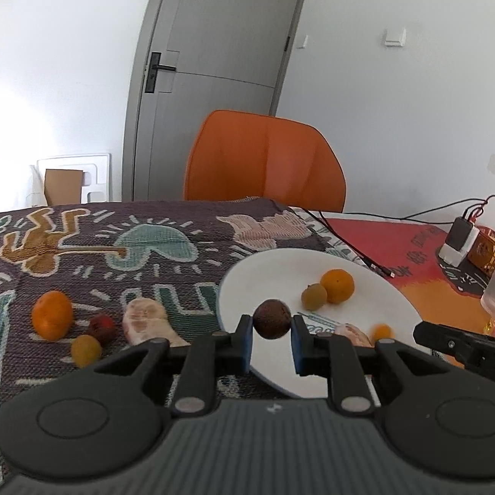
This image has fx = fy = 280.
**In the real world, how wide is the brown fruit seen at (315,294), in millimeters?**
29 mm.

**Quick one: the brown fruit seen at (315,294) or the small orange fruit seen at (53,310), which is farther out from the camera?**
The brown fruit.

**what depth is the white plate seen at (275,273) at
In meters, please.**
0.303 m.

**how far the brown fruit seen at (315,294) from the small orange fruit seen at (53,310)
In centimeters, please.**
24.6 cm.

